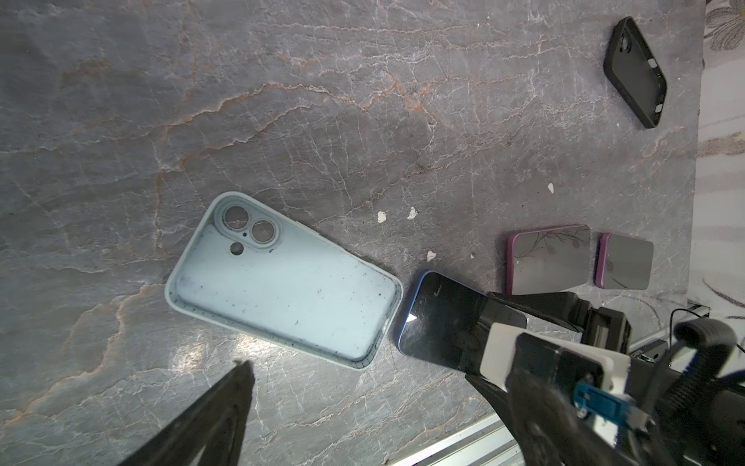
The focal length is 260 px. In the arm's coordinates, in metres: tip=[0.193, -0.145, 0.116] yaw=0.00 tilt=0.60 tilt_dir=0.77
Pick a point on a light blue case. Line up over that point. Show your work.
Light blue case: pixel (293, 292)
Where the gripper would land: (312, 295)
Error right in the image ≈ -0.013 m
Error up in the image ≈ 0.004 m
Image right, in the arm's axes = (cos(yaw), sin(yaw)) = (cos(0.00), sin(0.00)) = (1.000, 0.000)
Image up, in the arm's axes = (-sin(yaw), cos(yaw)) = (0.000, 1.000)
Move = error right × image right + error up × image up = -0.013 × (1.000, 0.000) + 0.004 × (0.000, 1.000) = (-0.013, 0.004) m
New position = tip + move = (0.193, -0.145) + (-0.013, 0.004) = (0.180, -0.141) m
Distance to move = √((-0.013)² + 0.004²) = 0.014 m
Lined up to begin with (within 0.02 m)? 0.014 < 0.02, so yes
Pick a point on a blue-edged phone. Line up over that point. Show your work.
Blue-edged phone: pixel (451, 316)
Where the gripper would land: (312, 295)
Error right in the image ≈ 0.123 m
Error up in the image ≈ -0.032 m
Image right, in the arm's axes = (cos(yaw), sin(yaw)) = (cos(0.00), sin(0.00)) = (1.000, 0.000)
Image up, in the arm's axes = (-sin(yaw), cos(yaw)) = (0.000, 1.000)
Move = error right × image right + error up × image up = 0.123 × (1.000, 0.000) + (-0.032) × (0.000, 1.000) = (0.123, -0.032) m
New position = tip + move = (0.193, -0.145) + (0.123, -0.032) = (0.316, -0.177) m
Distance to move = √(0.123² + (-0.032)²) = 0.127 m
Lined up to begin with (within 0.02 m)? 0.127 ≥ 0.02, so no
